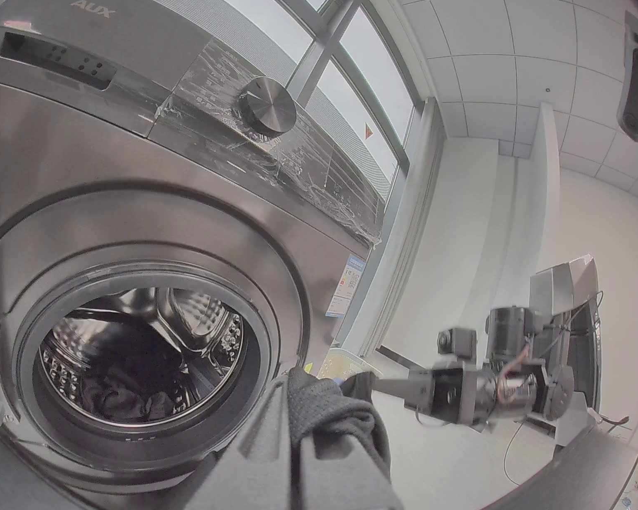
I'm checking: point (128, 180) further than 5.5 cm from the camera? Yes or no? Yes
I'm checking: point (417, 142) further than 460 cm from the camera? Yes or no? No
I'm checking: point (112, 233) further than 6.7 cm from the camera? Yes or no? Yes
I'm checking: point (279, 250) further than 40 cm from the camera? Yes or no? No
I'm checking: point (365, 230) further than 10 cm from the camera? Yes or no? Yes
